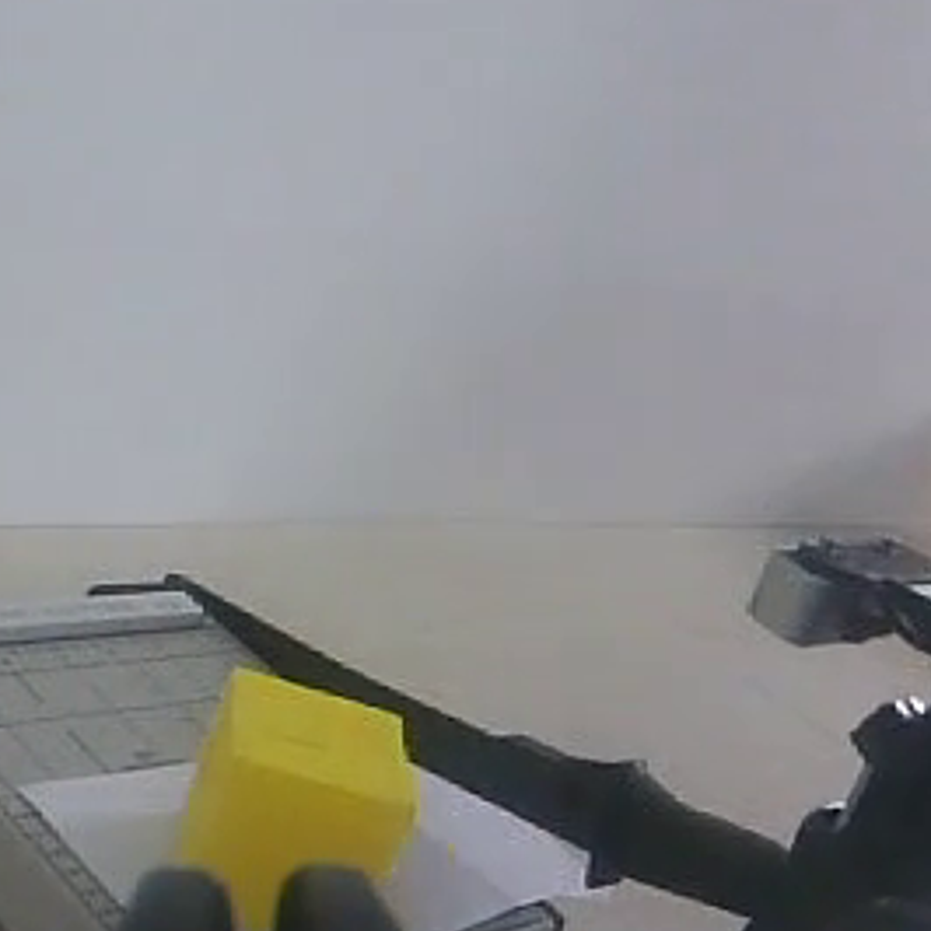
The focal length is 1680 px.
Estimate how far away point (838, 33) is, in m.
1.01
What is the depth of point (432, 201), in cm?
88.6
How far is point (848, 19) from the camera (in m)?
1.01
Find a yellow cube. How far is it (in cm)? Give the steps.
Location: (306, 782)
Edge pixels: (193, 782), (400, 847)
Apparent size = sqrt((400 - 193)^2 + (847 - 782)^2) = 217 px
True size ≈ 6.8 cm
Distance = focal length * true size / apparent size = 1680 * 6.8 / 217 = 52.6 cm
